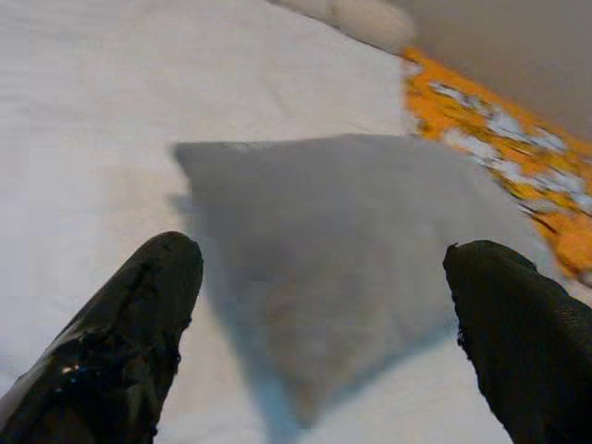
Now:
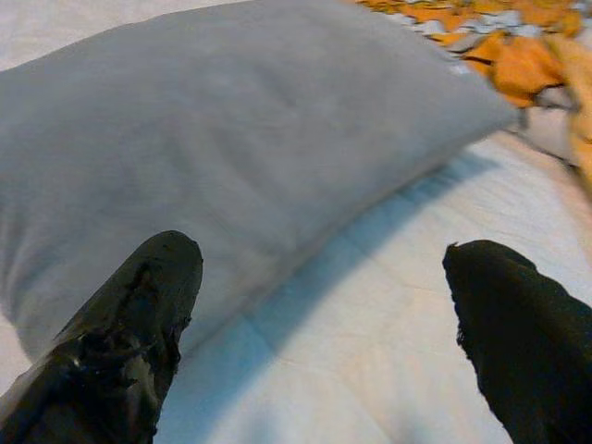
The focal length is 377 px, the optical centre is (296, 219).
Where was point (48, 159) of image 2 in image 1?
[315, 242]
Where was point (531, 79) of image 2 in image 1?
[580, 258]
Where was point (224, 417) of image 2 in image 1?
[320, 426]
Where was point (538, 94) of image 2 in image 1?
[582, 273]
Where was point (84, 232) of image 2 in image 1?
[329, 297]
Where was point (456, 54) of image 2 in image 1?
[530, 211]
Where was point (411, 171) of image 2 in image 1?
hidden
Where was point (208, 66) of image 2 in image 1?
[410, 213]
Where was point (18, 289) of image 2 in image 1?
[273, 310]
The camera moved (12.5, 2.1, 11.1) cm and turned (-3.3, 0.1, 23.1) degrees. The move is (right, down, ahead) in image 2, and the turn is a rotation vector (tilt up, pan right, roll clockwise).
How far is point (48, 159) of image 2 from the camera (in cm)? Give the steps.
Match in image 1: (315, 242)
Lens distortion: small
With the camera's turn undone = (315, 242) rotated by (3.3, -0.1, -23.1) degrees = (318, 212)
Shift in x = 318 - 48 = 270 px
Pixels from centre = 318 - 296 = 22 px
Depth = (focal length * move right - pixels from centre * move ahead) / shift = (377 * 12.5 - 22 * 11.1) / 270 = (4712.5 - 244.2) / 270 = 4468.3 / 270 = 16.5 cm
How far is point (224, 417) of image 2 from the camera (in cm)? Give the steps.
Match in image 1: (320, 426)
Lens distortion: small
With the camera's turn undone = (320, 426) rotated by (3.3, -0.1, -23.1) degrees = (392, 374)
Shift in x = 392 - 224 = 168 px
Pixels from centre = 392 - 296 = 96 px
Depth = (focal length * move right - pixels from centre * move ahead) / shift = (377 * 12.5 - 96 * 11.1) / 168 = (4712.5 - 1065.6) / 168 = 3646.9 / 168 = 21.7 cm
